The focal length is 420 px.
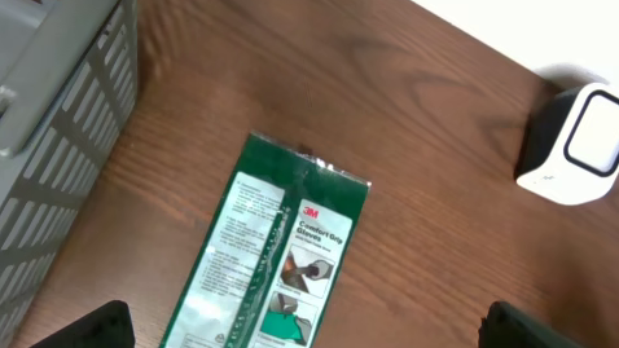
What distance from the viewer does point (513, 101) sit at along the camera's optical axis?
21.16 inches

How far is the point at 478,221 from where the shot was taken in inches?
19.50

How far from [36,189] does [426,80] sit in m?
0.425

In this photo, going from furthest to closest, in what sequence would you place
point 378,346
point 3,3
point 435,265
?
point 435,265 → point 378,346 → point 3,3

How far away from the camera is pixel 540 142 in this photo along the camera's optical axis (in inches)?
19.50

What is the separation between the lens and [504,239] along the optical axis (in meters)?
0.501

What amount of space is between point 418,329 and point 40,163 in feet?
1.295

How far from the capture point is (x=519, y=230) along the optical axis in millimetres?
508

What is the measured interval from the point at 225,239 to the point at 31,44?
0.290 meters

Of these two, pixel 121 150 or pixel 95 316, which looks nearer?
pixel 95 316

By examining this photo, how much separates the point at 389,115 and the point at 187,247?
0.869 feet

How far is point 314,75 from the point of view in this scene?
0.471 m

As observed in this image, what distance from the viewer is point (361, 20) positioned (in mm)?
499

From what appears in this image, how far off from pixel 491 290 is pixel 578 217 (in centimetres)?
16.1

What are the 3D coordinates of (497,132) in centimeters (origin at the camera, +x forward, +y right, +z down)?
(52.3, 23.4, -5.2)

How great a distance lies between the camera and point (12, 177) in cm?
14.0

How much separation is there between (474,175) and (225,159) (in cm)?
29.2

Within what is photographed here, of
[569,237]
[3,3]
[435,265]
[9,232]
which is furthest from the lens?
[569,237]

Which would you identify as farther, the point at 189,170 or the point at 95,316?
the point at 189,170

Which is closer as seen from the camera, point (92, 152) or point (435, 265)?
point (92, 152)

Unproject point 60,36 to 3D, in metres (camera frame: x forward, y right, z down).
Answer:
(0.144, -0.087, -0.048)

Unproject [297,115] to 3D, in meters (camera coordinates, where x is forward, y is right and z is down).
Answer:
(0.458, -0.014, -0.063)

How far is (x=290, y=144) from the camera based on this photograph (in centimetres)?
45.1
